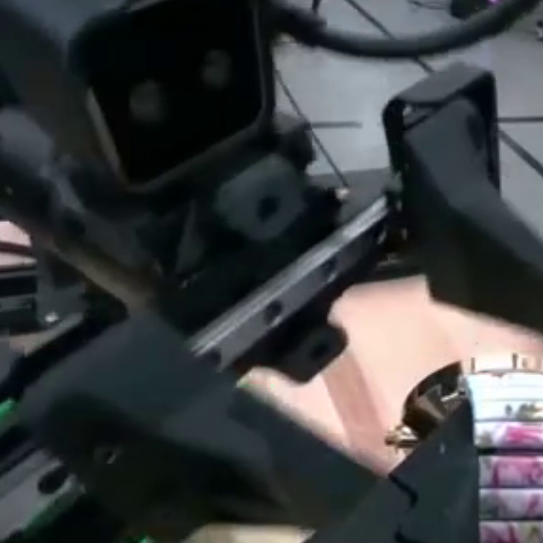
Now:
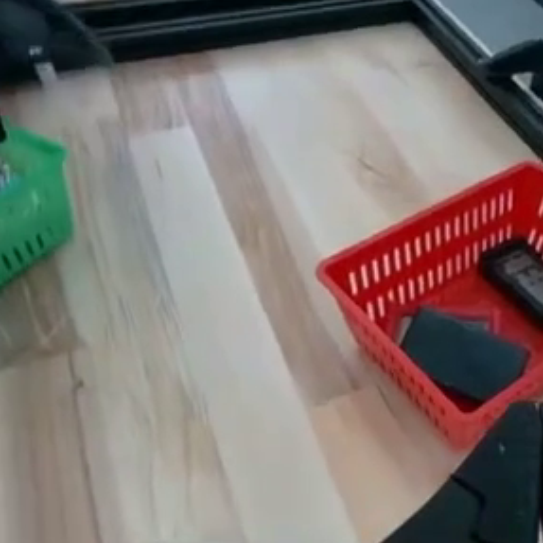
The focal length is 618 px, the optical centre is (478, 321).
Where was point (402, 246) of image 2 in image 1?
hidden
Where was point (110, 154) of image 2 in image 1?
hidden
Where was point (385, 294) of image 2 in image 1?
out of view
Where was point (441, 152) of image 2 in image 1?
hidden
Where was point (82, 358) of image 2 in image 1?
out of view
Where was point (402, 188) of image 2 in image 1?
hidden
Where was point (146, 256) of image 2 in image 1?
hidden
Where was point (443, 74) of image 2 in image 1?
hidden
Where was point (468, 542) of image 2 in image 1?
on the gripper
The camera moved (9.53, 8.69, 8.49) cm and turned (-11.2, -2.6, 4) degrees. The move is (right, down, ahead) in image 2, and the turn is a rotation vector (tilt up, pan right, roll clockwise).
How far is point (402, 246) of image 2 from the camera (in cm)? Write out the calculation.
Match in image 1: hidden, so can't triangulate
Estimated depth ≈ 32.9 cm
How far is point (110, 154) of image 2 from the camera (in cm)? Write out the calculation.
Match in image 1: hidden, so can't triangulate
Estimated depth ≈ 42.3 cm
